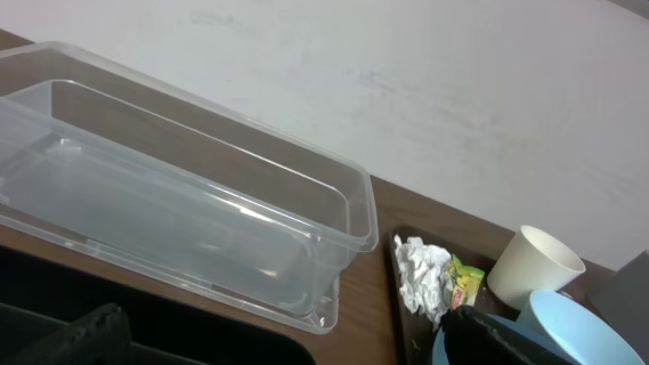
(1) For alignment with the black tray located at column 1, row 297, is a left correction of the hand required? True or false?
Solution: True.
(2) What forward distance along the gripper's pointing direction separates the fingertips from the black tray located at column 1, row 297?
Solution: Around 10.8 cm.
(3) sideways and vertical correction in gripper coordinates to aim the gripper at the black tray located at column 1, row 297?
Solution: Left 17.9 cm, down 8.7 cm.
